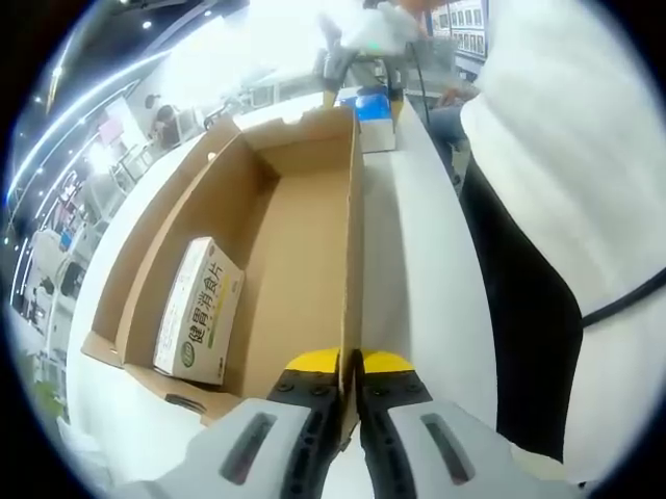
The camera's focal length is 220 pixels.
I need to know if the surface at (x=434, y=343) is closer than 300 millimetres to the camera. Yes
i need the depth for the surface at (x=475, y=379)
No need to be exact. About 13 centimetres.
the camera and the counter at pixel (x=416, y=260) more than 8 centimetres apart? Yes
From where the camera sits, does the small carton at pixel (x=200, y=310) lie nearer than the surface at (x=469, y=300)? Yes
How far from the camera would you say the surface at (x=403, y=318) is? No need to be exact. Approximately 17 centimetres.
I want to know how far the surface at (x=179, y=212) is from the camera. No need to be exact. That's 15 centimetres.
